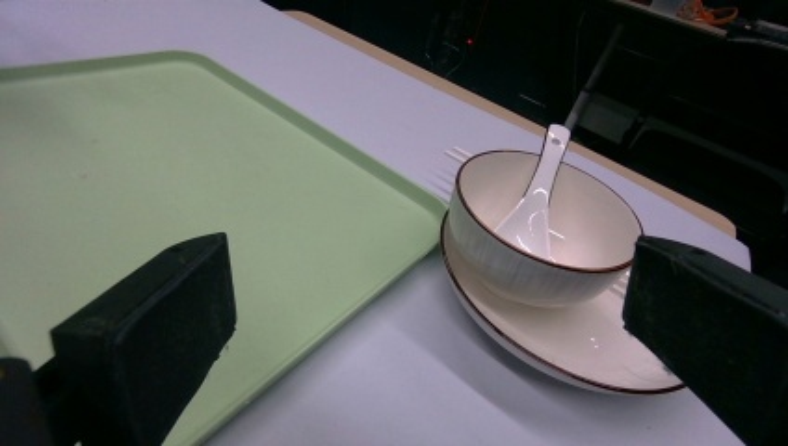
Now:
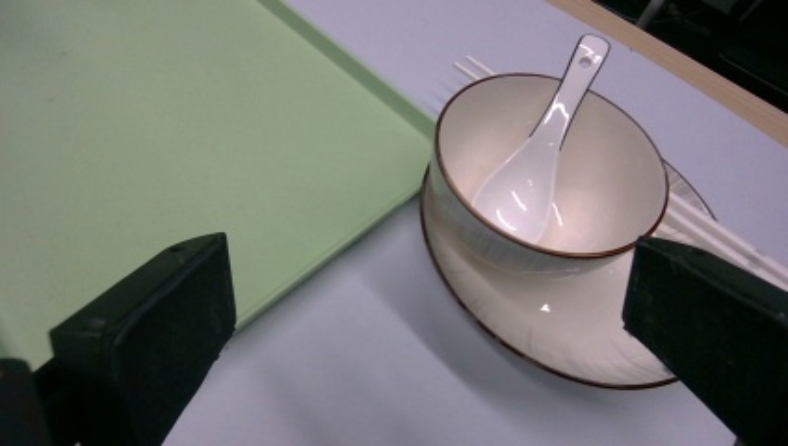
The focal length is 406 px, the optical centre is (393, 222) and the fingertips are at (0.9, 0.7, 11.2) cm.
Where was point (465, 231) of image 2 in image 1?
[493, 262]
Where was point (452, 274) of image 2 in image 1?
[480, 308]
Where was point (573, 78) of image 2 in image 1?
[549, 153]
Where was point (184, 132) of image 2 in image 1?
[212, 204]
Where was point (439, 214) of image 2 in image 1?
[461, 261]
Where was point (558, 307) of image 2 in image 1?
[568, 337]
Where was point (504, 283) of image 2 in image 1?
[521, 319]
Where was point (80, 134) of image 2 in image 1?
[112, 204]
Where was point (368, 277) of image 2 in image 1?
[399, 324]
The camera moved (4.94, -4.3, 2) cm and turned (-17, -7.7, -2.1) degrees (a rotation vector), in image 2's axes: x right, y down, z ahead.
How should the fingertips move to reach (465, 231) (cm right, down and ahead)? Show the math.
Same point in image 1: (493, 262)
Lens distortion: small
Corrected for the turn = (493, 262) rotated by (17, 7.7, 2.1) degrees = (556, 144)
Disparity in x = 556 - 465 = 91 px
Pixels from centre = 556 - 393 = 163 px
Depth = (focal length * move right - pixels from centre * move ahead) / disparity = (406 * 4.94 - 163 * 2) / 91 = (2005.64 - 326) / 91 = 1679.64 / 91 = 18.5 cm
Right of the camera = (x - centre x) * depth / focal length = (465 - 393) * 18.5 / 406 = 3.3 cm
Down from the camera = (y - centre y) * depth / focal length = (231 - 222) * 18.5 / 406 = 0.4 cm
From the fingertips = (right, down, depth) - fingertips = (3.3, 0.4, 18.5) - (0.9, 0.7, 11.2) = (2.4, -0.3, 7.3) cm
If I closed now, would that point be between the fingertips? no
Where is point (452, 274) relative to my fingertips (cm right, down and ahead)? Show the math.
Same point in image 1: (480, 308)
Lens distortion: small
Corrected for the turn = (480, 308) rotated by (17, 7.7, 2.1) degrees = (536, 191)
Disparity in x = 536 - 452 = 84 px
Pixels from centre = 536 - 393 = 143 px
Depth = (focal length * move right - pixels from centre * move ahead) / disparity = (406 * 4.94 - 143 * 2) / 84 = (2005.64 - 286) / 84 = 1719.64 / 84 = 20.5 cm
Right of the camera = (x - centre x) * depth / focal length = (452 - 393) * 20.5 / 406 = 3.0 cm
Down from the camera = (y - centre y) * depth / focal length = (274 - 222) * 20.5 / 406 = 2.6 cm
From the fingertips = (right, down, depth) - fingertips = (3.0, 2.6, 20.5) - (0.9, 0.7, 11.2) = (2.1, 1.9, 9.3) cm
If I closed now, would that point be between the fingertips? no
